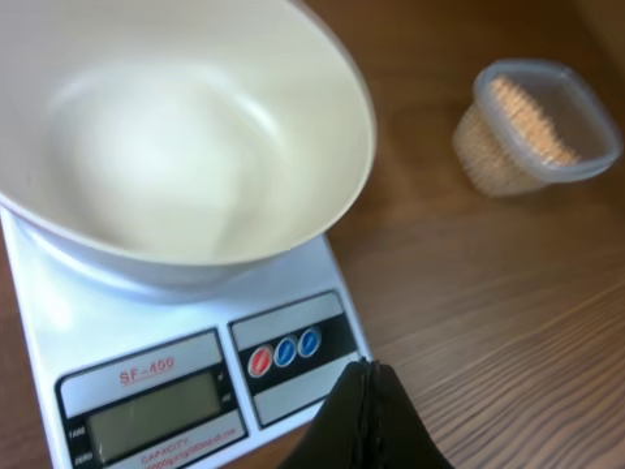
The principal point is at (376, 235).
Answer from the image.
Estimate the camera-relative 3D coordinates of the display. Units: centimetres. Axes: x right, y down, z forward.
(-9.7, 8.0, 18.6)
